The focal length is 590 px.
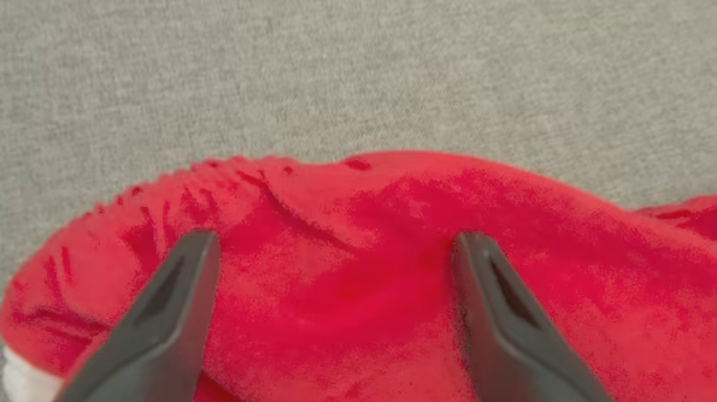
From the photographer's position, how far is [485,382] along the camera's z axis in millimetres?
91

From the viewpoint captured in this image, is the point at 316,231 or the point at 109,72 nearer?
the point at 316,231

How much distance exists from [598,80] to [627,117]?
16 millimetres

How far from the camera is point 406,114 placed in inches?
6.99

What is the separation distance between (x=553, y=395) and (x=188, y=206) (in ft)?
0.226

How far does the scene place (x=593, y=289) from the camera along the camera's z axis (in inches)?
4.34

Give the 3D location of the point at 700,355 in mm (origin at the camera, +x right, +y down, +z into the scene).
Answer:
(61, 28, 107)

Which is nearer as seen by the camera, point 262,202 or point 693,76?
point 262,202

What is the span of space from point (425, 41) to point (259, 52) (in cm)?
5.4

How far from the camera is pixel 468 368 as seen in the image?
97mm

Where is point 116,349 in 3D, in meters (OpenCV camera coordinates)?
(-0.033, 0.020, 0.077)

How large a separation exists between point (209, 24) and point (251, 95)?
0.096 ft

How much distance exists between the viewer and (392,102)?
0.178 m

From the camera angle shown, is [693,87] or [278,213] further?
[693,87]

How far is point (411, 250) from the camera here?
0.358ft

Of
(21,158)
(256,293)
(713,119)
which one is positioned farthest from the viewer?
(713,119)

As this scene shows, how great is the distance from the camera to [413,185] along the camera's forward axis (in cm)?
10.9

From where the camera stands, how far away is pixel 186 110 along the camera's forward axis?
6.42 inches

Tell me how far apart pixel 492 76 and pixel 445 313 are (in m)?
0.109

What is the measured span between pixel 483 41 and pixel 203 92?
9.4 centimetres

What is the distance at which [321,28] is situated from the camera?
187mm

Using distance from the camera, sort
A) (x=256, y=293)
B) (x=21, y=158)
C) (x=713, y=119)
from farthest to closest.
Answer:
1. (x=713, y=119)
2. (x=21, y=158)
3. (x=256, y=293)

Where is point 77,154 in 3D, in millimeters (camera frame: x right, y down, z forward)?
(-74, -12, 150)
